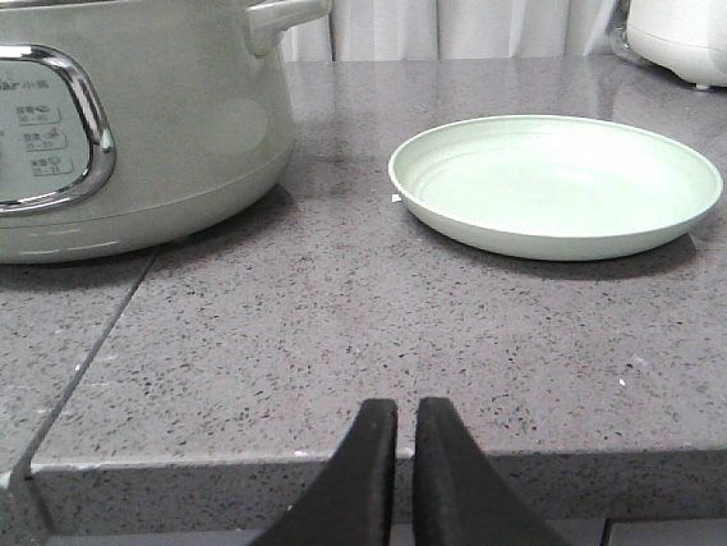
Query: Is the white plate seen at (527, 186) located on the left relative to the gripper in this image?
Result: No.
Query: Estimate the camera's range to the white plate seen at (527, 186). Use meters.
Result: 0.423 meters.
